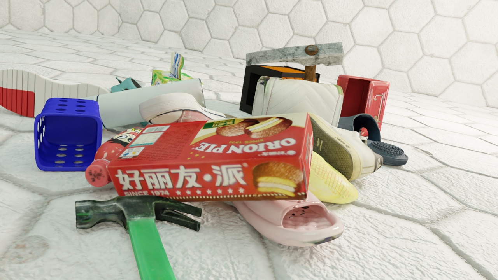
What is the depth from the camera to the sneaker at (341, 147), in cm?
71.6
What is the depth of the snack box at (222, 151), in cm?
44.8
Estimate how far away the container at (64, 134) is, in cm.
54.5
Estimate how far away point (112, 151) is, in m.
0.474
